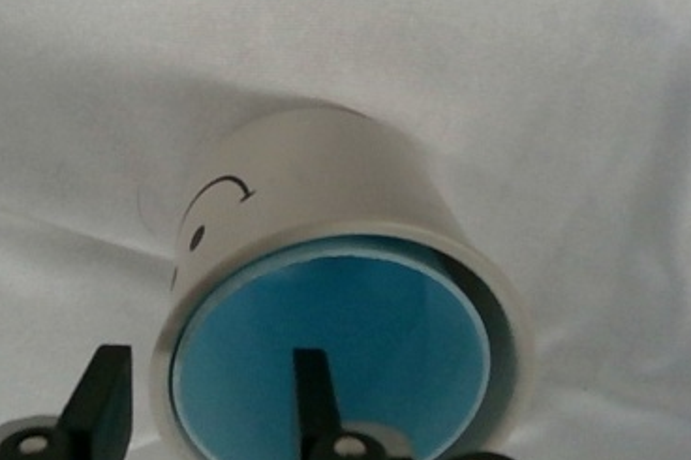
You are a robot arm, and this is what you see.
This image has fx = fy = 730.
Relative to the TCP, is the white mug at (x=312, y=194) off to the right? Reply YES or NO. YES
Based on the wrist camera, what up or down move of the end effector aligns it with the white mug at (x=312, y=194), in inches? About 1.8 inches up.
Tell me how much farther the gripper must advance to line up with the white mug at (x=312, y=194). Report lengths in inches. 0.7 inches ahead.
